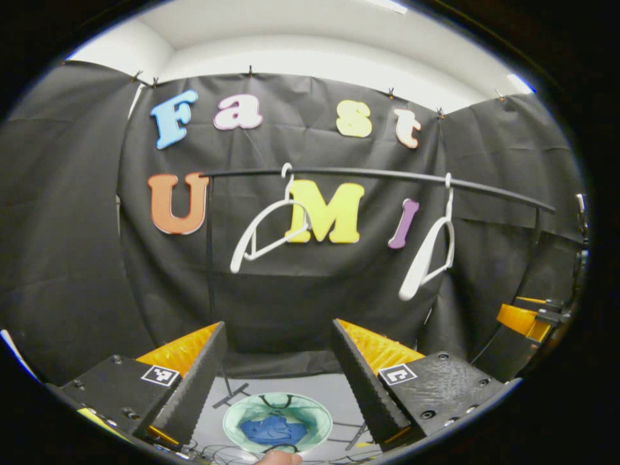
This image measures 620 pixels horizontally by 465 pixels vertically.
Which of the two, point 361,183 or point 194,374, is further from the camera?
point 361,183

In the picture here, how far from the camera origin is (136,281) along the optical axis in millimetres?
652

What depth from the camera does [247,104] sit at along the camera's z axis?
2.227 feet

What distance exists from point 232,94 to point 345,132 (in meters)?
0.524

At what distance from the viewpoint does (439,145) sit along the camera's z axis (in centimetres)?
87.7

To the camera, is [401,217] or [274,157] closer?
[274,157]

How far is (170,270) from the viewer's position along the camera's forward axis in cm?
69.5

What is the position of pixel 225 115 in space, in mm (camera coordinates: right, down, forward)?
(-325, -552, 669)

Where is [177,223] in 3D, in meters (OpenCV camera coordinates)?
(-0.519, -0.043, 0.691)

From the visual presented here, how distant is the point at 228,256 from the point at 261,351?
0.633 m

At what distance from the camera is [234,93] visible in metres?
0.651

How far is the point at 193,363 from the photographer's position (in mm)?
70

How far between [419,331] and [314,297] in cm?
77.3

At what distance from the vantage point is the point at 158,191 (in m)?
0.646

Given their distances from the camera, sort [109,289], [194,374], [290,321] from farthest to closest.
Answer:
1. [290,321]
2. [109,289]
3. [194,374]

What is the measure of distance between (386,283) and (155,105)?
1475mm

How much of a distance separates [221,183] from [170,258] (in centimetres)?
41.1

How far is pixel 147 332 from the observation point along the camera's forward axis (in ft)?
2.190

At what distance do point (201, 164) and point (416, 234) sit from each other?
1039mm

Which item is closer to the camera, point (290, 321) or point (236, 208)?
point (236, 208)

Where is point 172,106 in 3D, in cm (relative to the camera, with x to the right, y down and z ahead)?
(-57.1, -64.5, 58.4)

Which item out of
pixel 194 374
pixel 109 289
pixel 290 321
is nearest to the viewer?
pixel 194 374

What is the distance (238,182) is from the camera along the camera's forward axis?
737mm
